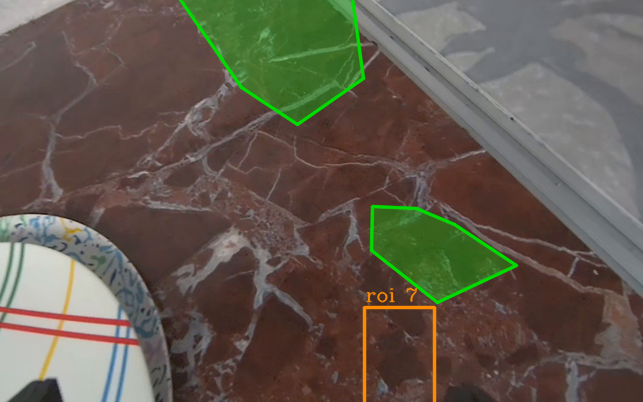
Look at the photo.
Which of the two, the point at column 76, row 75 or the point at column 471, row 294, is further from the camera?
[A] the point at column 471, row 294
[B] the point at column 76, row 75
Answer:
[B]
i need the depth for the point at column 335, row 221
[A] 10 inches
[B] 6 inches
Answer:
[A]
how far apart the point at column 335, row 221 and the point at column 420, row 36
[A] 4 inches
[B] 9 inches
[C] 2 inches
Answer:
[B]
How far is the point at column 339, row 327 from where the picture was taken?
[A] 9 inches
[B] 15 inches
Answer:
[A]
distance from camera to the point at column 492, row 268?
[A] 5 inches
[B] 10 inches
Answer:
[B]
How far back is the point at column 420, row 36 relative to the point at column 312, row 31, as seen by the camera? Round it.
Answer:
2 inches
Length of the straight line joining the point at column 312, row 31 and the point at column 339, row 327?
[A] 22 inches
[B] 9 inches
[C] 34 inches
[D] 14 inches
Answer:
[B]
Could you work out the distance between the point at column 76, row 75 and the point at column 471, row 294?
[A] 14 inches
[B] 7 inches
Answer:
[A]
